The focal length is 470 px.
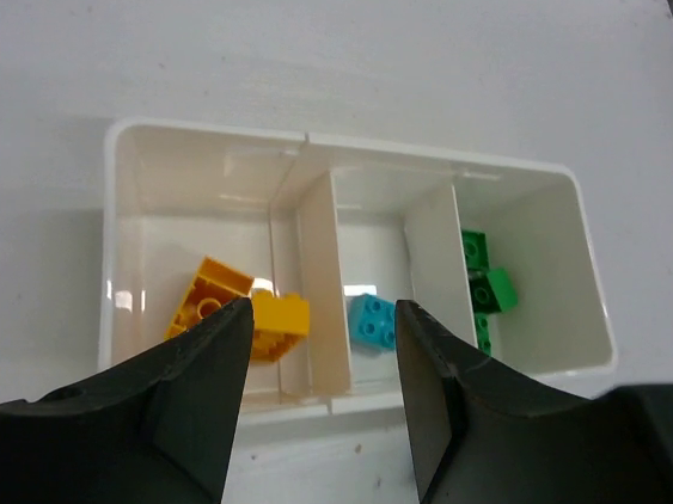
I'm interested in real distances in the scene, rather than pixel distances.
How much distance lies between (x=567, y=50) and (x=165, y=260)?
0.49 m

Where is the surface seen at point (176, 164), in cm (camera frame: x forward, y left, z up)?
(25.3, 8.6, 4.7)

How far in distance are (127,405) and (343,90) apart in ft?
1.16

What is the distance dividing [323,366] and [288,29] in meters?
0.27

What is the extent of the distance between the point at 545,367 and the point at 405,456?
119mm

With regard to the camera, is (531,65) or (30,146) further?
(531,65)

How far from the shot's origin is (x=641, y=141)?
1.723 feet

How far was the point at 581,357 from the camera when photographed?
30.5 cm

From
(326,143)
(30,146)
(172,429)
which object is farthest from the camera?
(30,146)

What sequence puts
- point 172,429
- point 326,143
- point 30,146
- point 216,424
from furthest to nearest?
point 30,146 > point 326,143 > point 216,424 > point 172,429

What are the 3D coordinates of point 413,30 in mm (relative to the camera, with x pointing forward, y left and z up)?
(433, -71, 206)

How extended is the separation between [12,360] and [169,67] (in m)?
0.21

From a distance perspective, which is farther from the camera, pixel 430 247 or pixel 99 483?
pixel 430 247

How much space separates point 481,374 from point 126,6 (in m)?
0.36

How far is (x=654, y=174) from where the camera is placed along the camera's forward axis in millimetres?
518

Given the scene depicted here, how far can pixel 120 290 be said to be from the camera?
0.693 ft

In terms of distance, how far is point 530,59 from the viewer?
1.599ft

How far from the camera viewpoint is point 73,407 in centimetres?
6.5

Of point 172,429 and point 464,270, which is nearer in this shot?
point 172,429

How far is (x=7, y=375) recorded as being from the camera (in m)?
0.25

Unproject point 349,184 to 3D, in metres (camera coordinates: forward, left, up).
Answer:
(0.299, -0.009, 0.043)

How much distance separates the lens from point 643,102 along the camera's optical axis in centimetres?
54.9

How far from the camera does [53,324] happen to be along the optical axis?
0.862 feet
